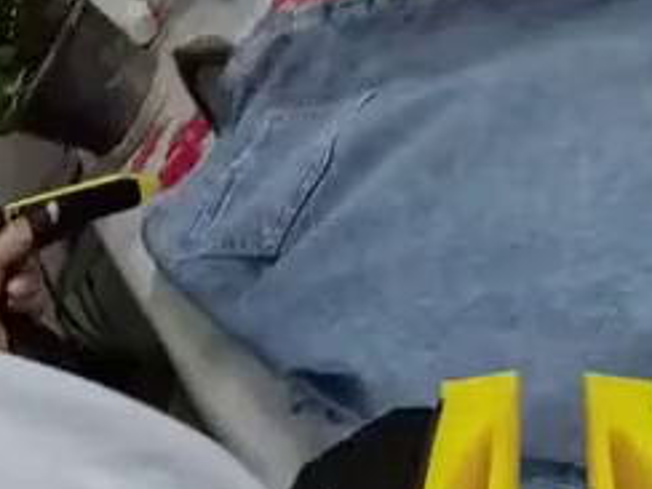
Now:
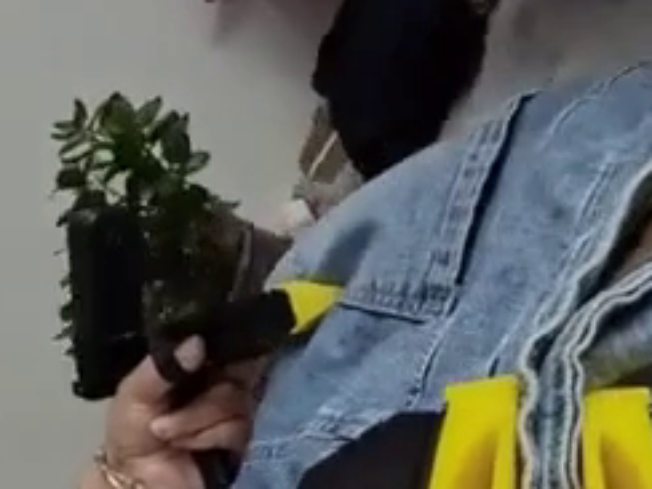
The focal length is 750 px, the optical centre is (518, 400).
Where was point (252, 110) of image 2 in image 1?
out of view
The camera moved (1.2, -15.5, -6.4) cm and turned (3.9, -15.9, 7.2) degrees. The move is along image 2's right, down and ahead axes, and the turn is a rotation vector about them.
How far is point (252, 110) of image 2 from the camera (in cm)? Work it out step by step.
In image 1: out of view, so can't triangulate
Estimated depth ≈ 128.5 cm
